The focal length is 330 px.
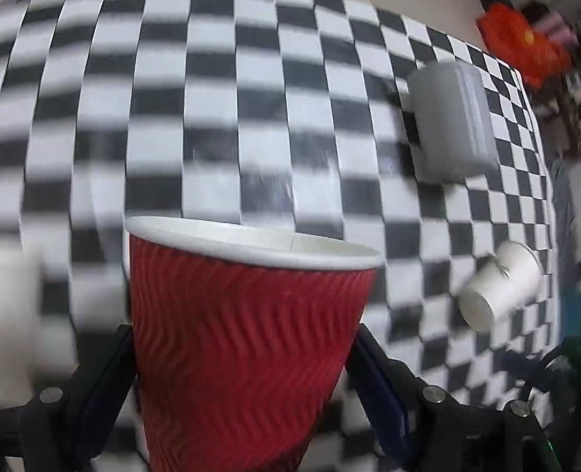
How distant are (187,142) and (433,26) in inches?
77.21

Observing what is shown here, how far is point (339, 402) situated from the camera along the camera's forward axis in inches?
10.68

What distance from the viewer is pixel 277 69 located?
0.283m

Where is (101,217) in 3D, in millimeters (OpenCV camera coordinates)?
(-142, -14, 219)

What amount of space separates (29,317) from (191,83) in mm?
238

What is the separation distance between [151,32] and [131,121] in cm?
9.9

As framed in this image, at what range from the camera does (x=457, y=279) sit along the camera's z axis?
33.2 cm

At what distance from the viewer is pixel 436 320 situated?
317 mm

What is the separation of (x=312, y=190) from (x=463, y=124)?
0.522ft

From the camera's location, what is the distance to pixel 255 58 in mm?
277

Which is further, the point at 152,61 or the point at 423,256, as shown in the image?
the point at 423,256

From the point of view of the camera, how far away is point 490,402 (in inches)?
13.75

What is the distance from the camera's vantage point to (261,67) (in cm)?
27.8

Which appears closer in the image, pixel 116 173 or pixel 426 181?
pixel 116 173

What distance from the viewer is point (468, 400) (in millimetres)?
332

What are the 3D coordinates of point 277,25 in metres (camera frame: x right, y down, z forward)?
(-0.006, -0.216, 0.290)

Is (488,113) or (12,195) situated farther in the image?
(488,113)

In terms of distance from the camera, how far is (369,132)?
30.9 centimetres

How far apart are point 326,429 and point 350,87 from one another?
0.331 metres

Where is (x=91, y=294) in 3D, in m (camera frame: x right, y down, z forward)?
(-0.147, 0.045, 0.211)

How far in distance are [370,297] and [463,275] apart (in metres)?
0.133

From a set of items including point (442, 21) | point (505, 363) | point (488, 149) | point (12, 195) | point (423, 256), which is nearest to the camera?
point (12, 195)

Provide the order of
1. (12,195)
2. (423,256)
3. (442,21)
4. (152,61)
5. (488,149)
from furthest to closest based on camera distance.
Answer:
1. (442,21)
2. (423,256)
3. (488,149)
4. (152,61)
5. (12,195)
